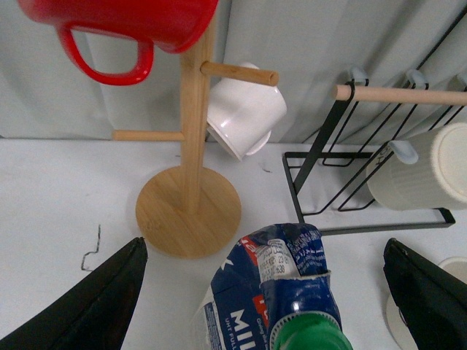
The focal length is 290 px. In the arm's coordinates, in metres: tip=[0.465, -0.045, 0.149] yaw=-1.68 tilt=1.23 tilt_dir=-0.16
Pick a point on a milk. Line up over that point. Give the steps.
Milk: at (288, 285)
Spot straight below the gripper: (217, 326)
Error right in the image ~ 0.018 m
Error up in the image ~ -0.006 m, ignoring height (the point only appears above the landing spot because of the viewpoint)
Image right, in the arm's axes = (cos(yaw), sin(yaw)) = (cos(-1.68), sin(-1.68)) = (-0.109, -0.994)
Image up, in the arm's axes = (-sin(yaw), cos(yaw)) = (0.994, -0.109)
Move = error right * image right + error up * image up = 0.018 * (-0.109, -0.994) + (-0.006) * (0.994, -0.109) = (-0.008, -0.017) m
Goal = tip + move = (0.465, -0.045) + (-0.008, -0.017) = (0.457, -0.062) m
Length of the move = sqrt((-0.008)**2 + (-0.017)**2) = 0.019 m
Lined up before the move (within 0.02 m)? 0.019 < 0.02, so yes
